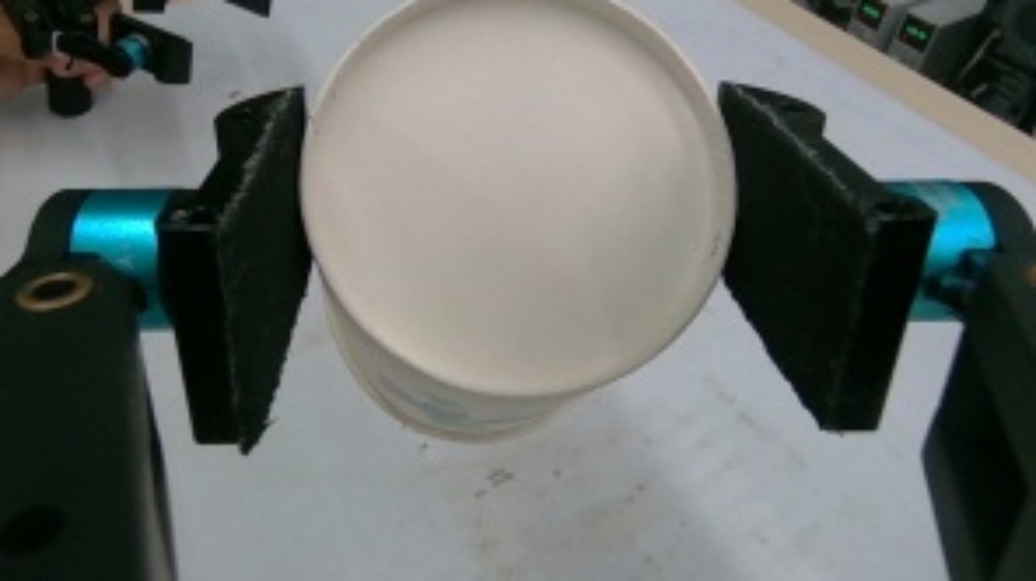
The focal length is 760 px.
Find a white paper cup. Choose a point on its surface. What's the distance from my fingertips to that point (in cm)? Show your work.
Where the fingertips would meet: at (511, 228), depth: about 11.2 cm
White paper cup: at (516, 201), depth: about 9.7 cm
Forward = object depth - fingertip depth = 9.7 - 11.2 = -1.5 cm
Right of the fingertips: about -0.1 cm
Down from the fingertips: about -0.4 cm
Distance = sqrt(forward^2 + right^2 + down^2) = sqrt((-1.5)^2 + (-0.1)^2 + (-0.4)^2) = 1.6 cm
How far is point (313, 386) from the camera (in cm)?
30.6
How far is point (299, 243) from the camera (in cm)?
9.8
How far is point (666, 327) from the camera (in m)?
0.092
